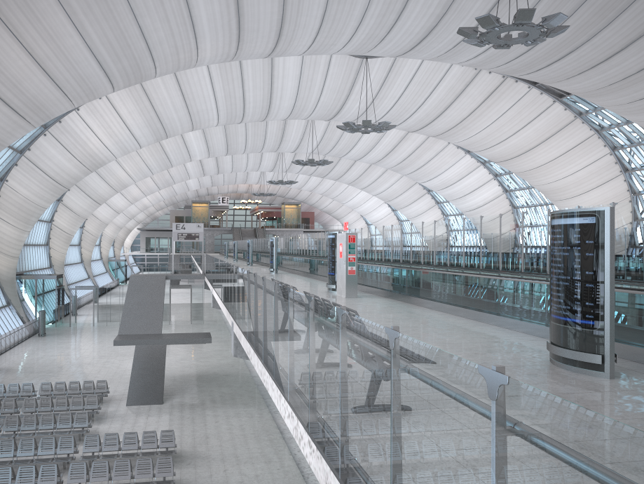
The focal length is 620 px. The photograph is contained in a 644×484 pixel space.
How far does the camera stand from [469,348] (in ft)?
29.0

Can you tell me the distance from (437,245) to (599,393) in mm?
12023

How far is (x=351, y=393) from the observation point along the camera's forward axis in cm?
355

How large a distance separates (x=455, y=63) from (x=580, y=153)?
18.4 m

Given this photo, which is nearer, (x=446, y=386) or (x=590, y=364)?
(x=446, y=386)

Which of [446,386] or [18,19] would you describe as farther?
[18,19]

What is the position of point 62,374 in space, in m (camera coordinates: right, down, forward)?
(-12.86, 6.59, 30.68)

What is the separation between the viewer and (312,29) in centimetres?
2940

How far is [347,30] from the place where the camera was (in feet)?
98.5

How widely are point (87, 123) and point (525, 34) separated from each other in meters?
29.1

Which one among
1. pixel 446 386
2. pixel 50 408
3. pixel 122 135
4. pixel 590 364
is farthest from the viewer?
pixel 122 135

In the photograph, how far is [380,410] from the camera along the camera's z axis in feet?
9.93

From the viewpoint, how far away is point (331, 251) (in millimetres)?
19152

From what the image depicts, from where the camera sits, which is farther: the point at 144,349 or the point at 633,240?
the point at 144,349

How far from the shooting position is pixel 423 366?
248 cm

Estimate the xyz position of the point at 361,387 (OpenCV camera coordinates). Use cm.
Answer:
(21, 78, 335)

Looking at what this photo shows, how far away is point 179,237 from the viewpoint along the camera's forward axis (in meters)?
31.6

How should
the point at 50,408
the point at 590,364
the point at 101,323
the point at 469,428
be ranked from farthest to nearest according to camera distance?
the point at 101,323
the point at 50,408
the point at 590,364
the point at 469,428

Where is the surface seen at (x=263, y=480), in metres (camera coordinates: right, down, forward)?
(-1.61, 6.53, 16.97)

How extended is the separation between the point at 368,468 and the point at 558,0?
29830 millimetres

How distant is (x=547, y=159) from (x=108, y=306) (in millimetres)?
37415

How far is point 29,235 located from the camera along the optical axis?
53.3 metres

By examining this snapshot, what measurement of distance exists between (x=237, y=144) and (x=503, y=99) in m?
28.3
